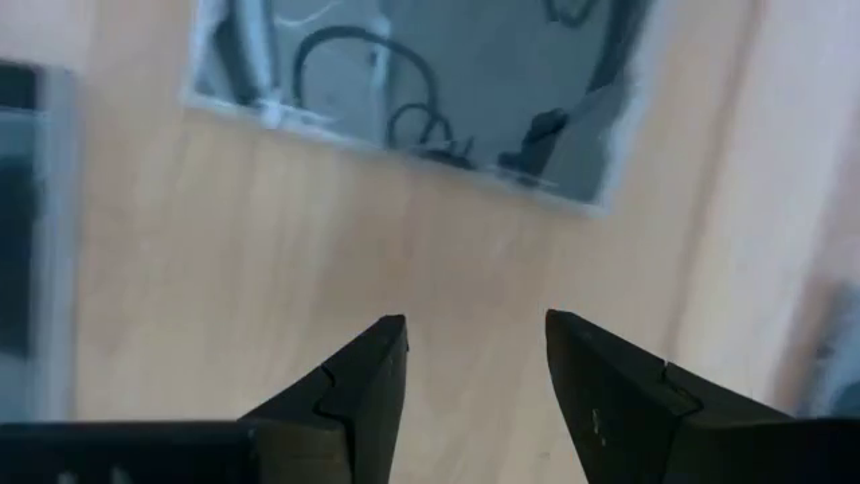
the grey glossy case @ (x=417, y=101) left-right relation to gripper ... Left
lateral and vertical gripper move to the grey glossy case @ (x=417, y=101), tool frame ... Left: 15mm, then up: 52mm
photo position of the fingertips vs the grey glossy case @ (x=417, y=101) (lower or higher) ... Lower
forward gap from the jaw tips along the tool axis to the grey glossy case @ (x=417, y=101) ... 38mm
